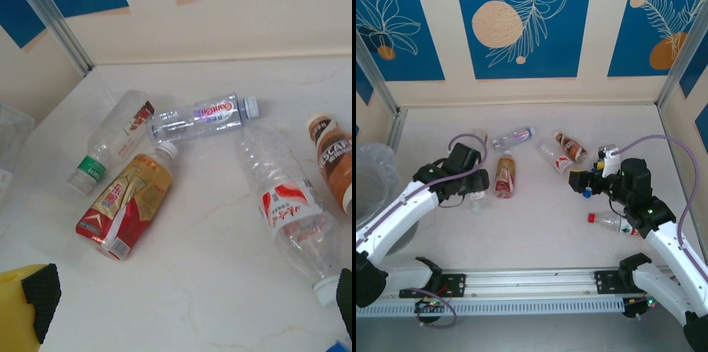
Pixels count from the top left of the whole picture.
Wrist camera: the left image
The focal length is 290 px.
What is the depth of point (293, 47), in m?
0.548
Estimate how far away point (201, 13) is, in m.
0.580
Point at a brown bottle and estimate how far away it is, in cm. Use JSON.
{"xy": [347, 165], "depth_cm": 29.9}
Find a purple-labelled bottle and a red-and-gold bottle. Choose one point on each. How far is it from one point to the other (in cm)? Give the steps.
Purple-labelled bottle: pixel (200, 118), depth: about 44.7 cm
Red-and-gold bottle: pixel (126, 207), depth: about 37.4 cm
Offset in the image plane: about 16.1 cm
Depth offset = 44.7 - 37.4 = 7.3 cm
Distance = sqrt(offset in the image plane^2 + depth offset^2) = sqrt(16.1^2 + 7.3^2) = 17.7 cm
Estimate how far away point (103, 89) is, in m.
0.724
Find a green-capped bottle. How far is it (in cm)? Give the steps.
Location: (112, 140)
Edge pixels: (76, 187), (149, 98)
Size in the image = sqrt((149 - 76)^2 + (187 - 98)^2) = 115 px
Actual size: about 19.8 cm
Distance from the camera = focal length * actual size / size in the image = 290 * 19.8 / 115 = 49.9 cm
